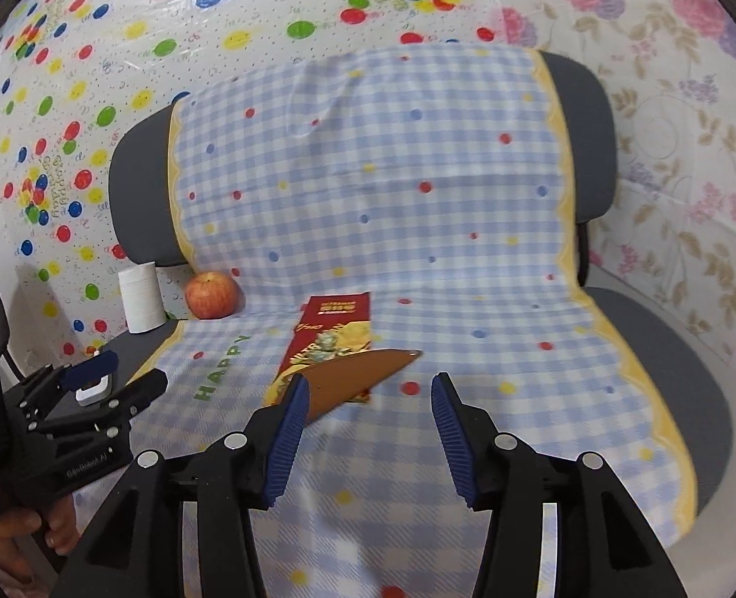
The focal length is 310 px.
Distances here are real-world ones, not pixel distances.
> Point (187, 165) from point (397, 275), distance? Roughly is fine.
roughly 36 centimetres
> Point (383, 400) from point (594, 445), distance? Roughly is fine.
roughly 18 centimetres
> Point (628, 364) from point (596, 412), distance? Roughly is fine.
roughly 8 centimetres
